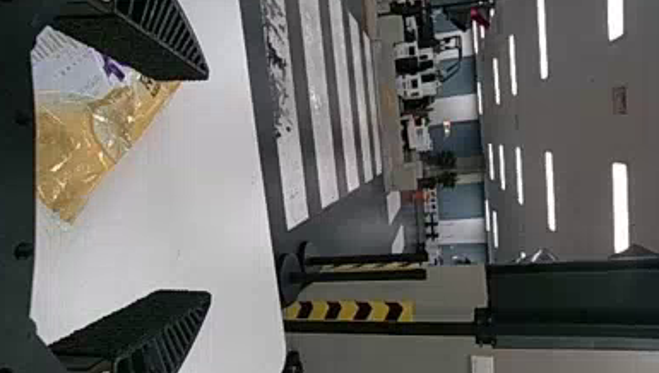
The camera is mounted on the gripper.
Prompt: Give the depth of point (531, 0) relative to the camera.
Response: Looks like 594 cm.

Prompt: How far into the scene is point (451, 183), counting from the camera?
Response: The camera is 1300 cm from point (451, 183).

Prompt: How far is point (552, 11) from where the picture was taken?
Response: Roughly 505 cm from the viewpoint.

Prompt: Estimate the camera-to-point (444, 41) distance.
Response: Somewhere near 1065 cm.

